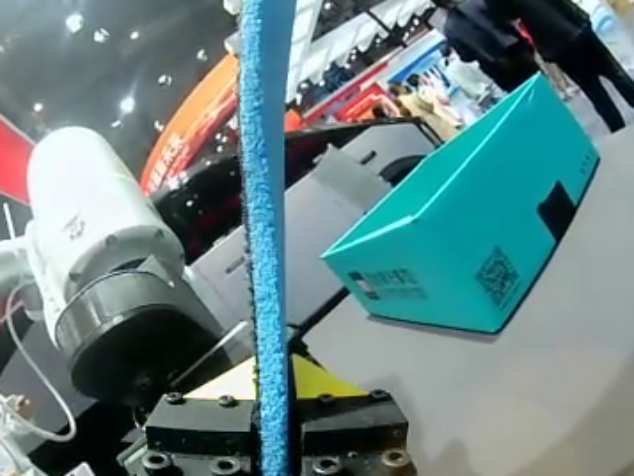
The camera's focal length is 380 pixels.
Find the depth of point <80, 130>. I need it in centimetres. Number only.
29.9
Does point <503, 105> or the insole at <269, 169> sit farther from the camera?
point <503, 105>
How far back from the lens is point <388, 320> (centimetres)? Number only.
58.5
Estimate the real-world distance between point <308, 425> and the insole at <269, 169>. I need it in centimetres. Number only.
5.7
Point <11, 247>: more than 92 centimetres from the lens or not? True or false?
False
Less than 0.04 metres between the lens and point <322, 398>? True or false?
False
